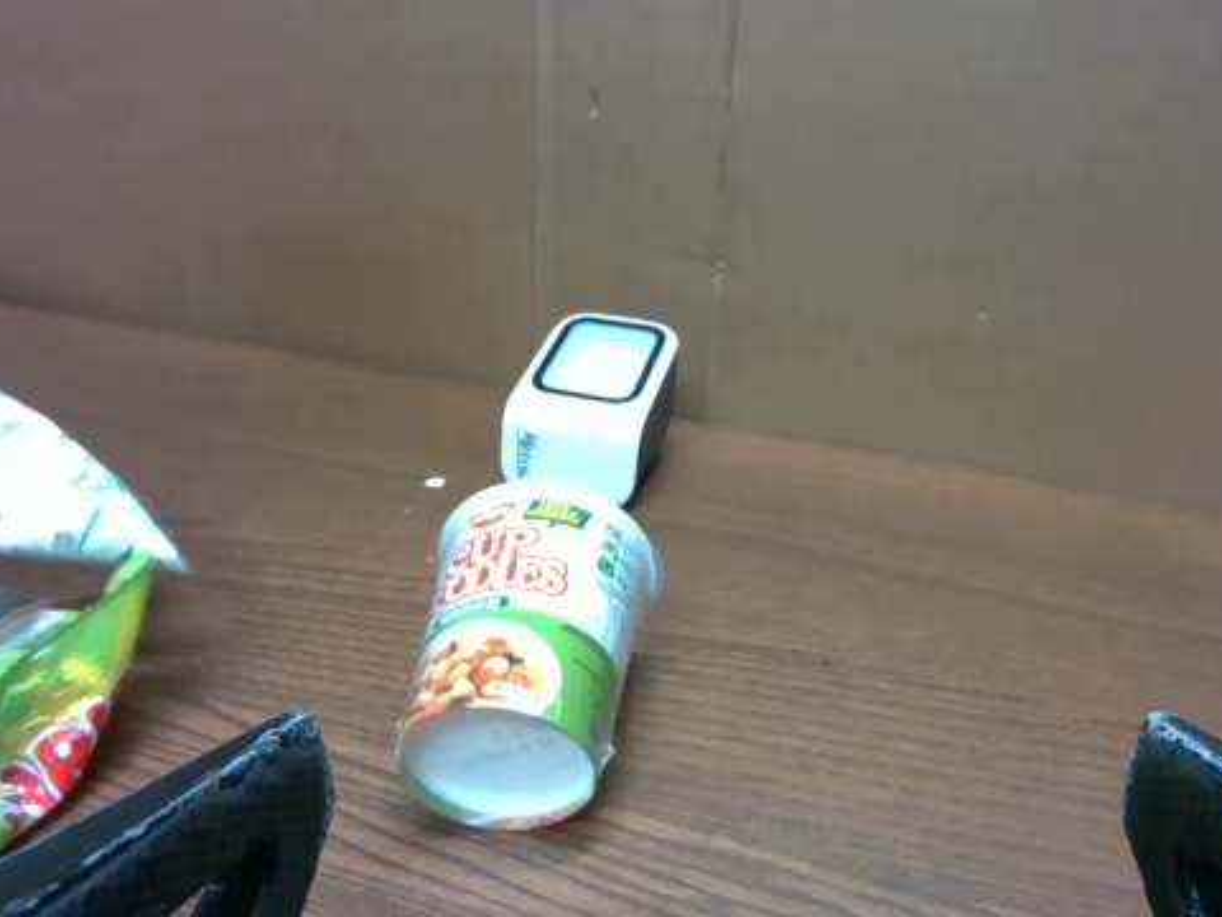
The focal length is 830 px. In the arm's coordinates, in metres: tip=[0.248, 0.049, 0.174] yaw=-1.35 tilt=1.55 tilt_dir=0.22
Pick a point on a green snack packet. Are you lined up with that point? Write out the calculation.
Green snack packet: at (26, 666)
Spot straight below the gripper: below the image
Gap right in the image ≈ -0.235 m
Gap up in the image ≈ 0.153 m
Image right, in the arm's axes = (cos(yaw), sin(yaw)) = (cos(-1.35), sin(-1.35)) = (0.219, -0.976)
Image up, in the arm's axes = (-sin(yaw), cos(yaw)) = (0.976, 0.219)
Move = gap right × image right + gap up × image up = -0.235 × (0.219, -0.976) + 0.153 × (0.976, 0.219) = (0.098, 0.263) m
Target = tip + move = (0.248, 0.049) + (0.098, 0.263) = (0.346, 0.312) m
Distance to move = √(0.098² + 0.263²) = 0.281 m
Lined up (within 0.02 m)? 0.281 ≥ 0.02, so no
